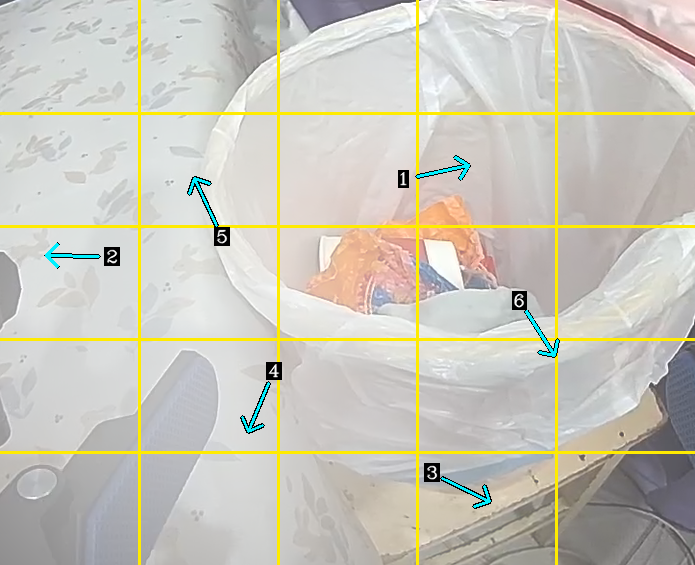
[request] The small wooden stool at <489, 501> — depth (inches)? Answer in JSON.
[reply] {"result_in": 16.0}
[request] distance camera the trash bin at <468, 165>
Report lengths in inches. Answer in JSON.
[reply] {"result_in": 16.1}
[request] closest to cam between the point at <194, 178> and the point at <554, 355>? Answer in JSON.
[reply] {"result": "point at <554, 355>"}
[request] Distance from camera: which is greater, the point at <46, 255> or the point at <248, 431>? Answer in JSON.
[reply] {"result": "point at <46, 255>"}
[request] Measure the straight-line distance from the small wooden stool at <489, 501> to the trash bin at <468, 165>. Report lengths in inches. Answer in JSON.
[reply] {"result_in": 9.6}
